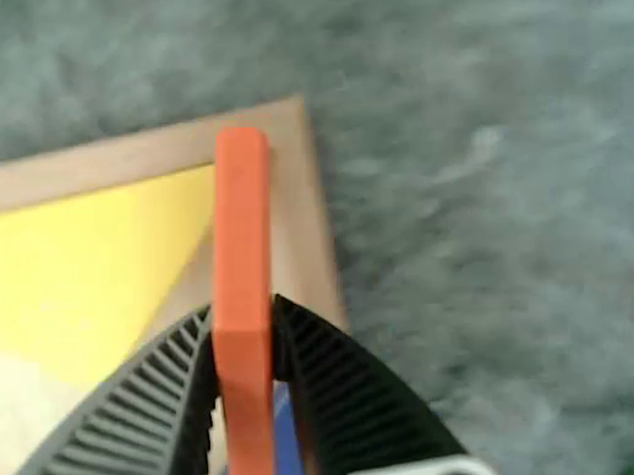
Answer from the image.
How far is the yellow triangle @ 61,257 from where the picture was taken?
129 mm.
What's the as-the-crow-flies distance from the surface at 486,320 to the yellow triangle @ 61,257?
115 mm.
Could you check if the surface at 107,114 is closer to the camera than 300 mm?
Yes.
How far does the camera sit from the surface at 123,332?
134 mm.
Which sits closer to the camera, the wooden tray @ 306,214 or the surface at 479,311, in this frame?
The wooden tray @ 306,214.
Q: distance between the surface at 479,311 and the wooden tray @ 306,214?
59 mm.
